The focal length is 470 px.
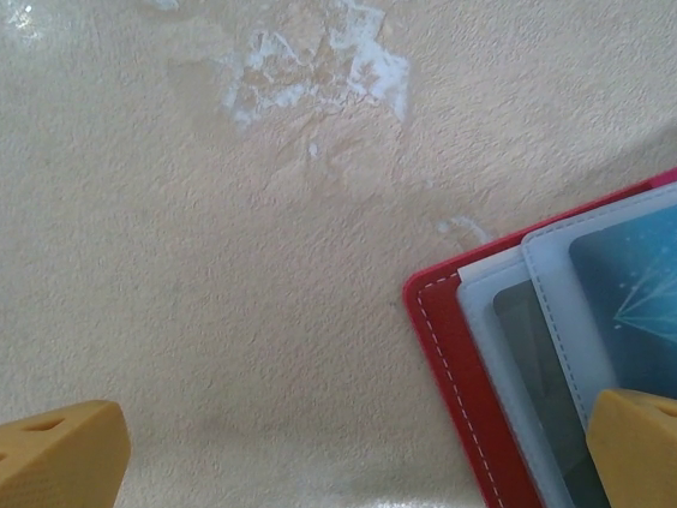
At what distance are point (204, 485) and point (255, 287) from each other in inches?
1.88

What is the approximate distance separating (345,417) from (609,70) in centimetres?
9.6

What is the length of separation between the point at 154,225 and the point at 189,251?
1.0cm

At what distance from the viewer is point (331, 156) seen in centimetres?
10.5

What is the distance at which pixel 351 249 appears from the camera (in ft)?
0.344

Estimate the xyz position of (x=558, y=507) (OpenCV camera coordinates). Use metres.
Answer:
(0.046, 0.053, 0.097)

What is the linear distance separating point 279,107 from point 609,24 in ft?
0.246

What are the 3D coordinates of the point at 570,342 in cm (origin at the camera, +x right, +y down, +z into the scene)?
(4.7, 1.8, 9.3)

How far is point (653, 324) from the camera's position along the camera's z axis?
8.9 centimetres

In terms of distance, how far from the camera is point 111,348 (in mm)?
110

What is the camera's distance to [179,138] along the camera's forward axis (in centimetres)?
10.7

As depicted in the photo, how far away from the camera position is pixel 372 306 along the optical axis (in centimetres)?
10.5

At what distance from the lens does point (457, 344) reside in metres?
0.103

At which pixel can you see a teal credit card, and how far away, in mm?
(661, 276), 88 mm

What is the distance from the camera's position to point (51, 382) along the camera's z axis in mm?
112
